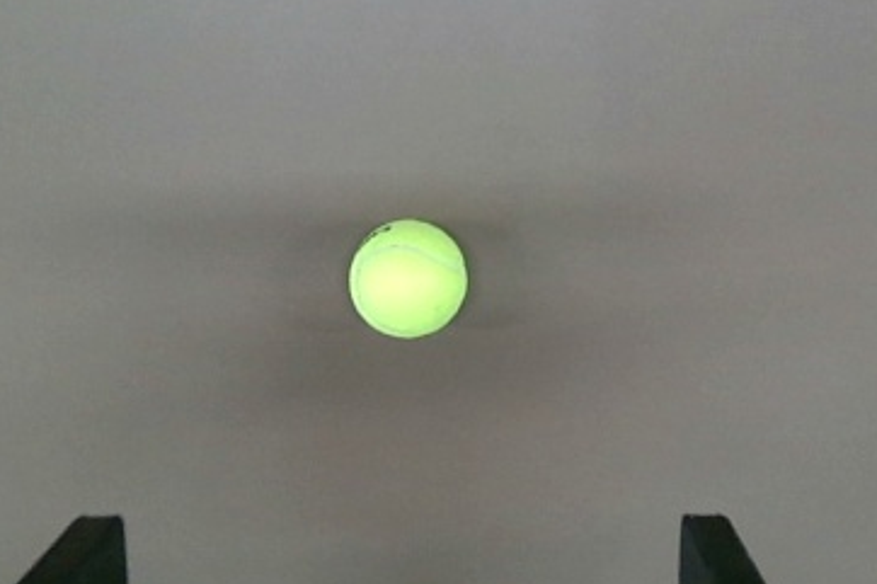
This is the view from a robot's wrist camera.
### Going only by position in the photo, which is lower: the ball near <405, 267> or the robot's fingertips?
the robot's fingertips

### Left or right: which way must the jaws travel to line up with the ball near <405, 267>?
left

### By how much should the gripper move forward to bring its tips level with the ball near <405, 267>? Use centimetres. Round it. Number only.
34

